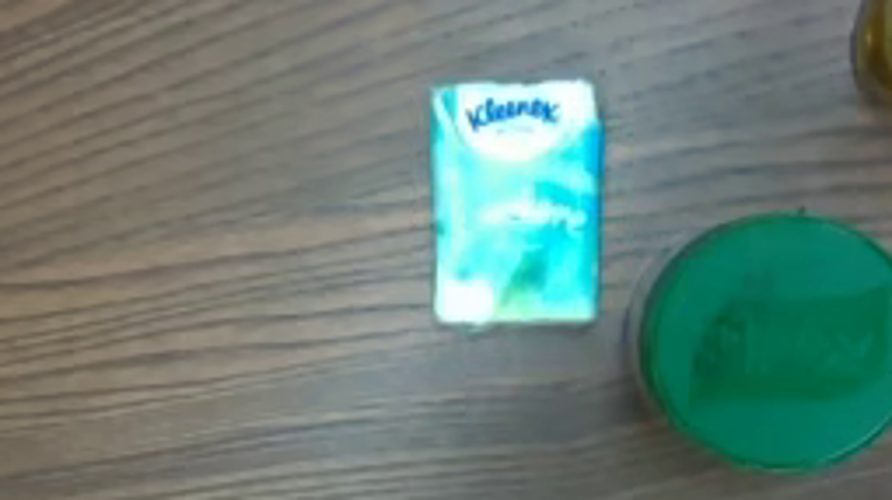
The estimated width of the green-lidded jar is 2.6 inches.
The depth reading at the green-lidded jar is 11.2 inches.
